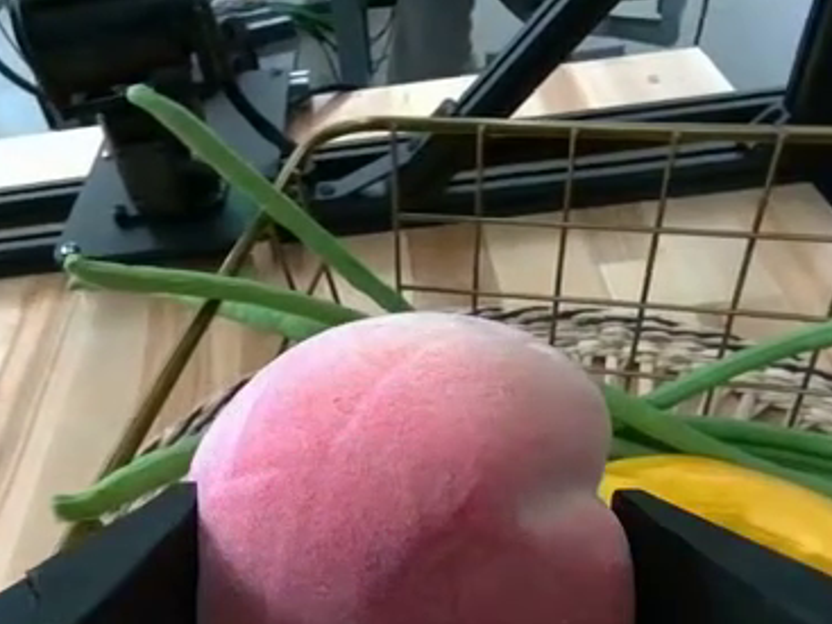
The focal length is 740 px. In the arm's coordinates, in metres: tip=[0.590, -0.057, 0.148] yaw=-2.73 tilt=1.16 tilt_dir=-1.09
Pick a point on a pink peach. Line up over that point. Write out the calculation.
Pink peach: pixel (406, 527)
Where the gripper would land: (424, 524)
Offset right in the picture ≈ -0.002 m
Offset up in the picture ≈ -0.017 m
Picture right, in the arm's axes = (cos(yaw), sin(yaw)) = (cos(-2.73), sin(-2.73)) = (-0.916, -0.400)
Picture up, in the arm's axes = (-sin(yaw), cos(yaw)) = (0.400, -0.916)
Move = offset right * picture right + offset up * picture up = -0.002 * (-0.916, -0.400) + (-0.017) * (0.400, -0.916) = (-0.005, 0.016) m
Target = tip + move = (0.590, -0.057) + (-0.005, 0.016) = (0.585, -0.041) m
Distance to move = sqrt((-0.005)^2 + 0.016^2) = 0.017 m
Lined up to begin with (within 0.02 m)? 0.017 < 0.02, so yes
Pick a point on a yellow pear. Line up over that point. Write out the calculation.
Yellow pear: pixel (805, 516)
Where the gripper would land: (424, 524)
Offset right in the picture ≈ 0.104 m
Offset up in the picture ≈ 0.060 m
Picture right, in the arm's axes = (cos(yaw), sin(yaw)) = (cos(-2.73), sin(-2.73)) = (-0.916, -0.400)
Picture up, in the arm's axes = (-sin(yaw), cos(yaw)) = (0.400, -0.916)
Move = offset right * picture right + offset up * picture up = 0.104 * (-0.916, -0.400) + 0.060 * (0.400, -0.916) = (-0.071, -0.097) m
Target = tip + move = (0.590, -0.057) + (-0.071, -0.097) = (0.519, -0.154) m
Distance to move = sqrt((-0.071)^2 + (-0.097)^2) = 0.120 m
Lined up to begin with (within 0.02 m)? 0.120 >= 0.02, so no
